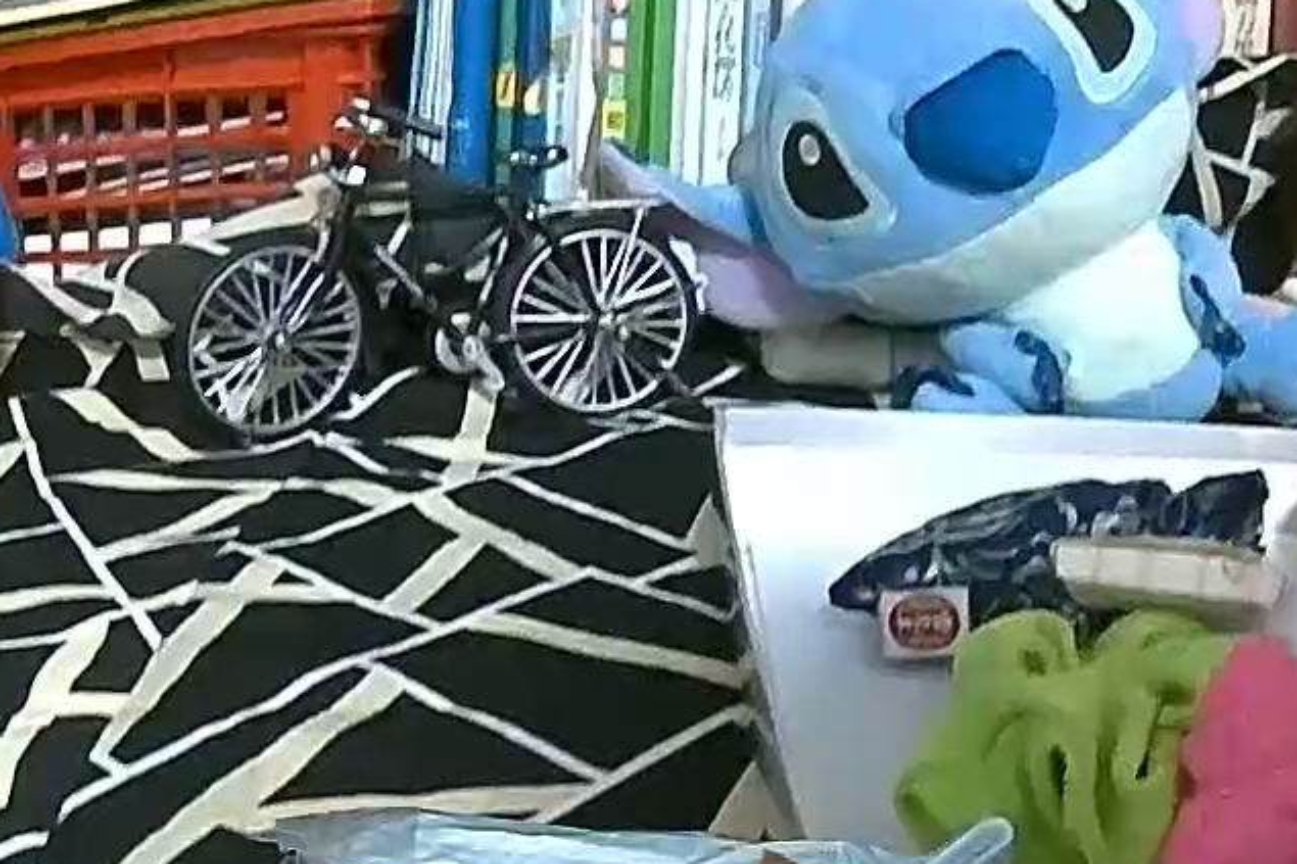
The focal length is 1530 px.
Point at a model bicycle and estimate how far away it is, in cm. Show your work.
Position in the image: (558, 307)
Endpoints: (188, 279), (677, 247)
Apparent size = √((677 - 188)² + (279 - 247)²) = 490 px
True size ≈ 16.1 cm
Distance from the camera = focal length × true size / apparent size = 1530 × 16.1 / 490 = 50.3 cm
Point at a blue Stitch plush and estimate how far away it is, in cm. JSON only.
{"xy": [967, 139], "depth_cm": 41.3}
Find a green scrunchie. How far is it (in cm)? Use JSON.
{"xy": [1059, 740], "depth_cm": 21.6}
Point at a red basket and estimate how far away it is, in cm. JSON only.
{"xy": [115, 139], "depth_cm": 47.7}
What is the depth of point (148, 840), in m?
0.262
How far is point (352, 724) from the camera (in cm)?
30.4
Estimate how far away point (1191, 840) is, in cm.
20.2
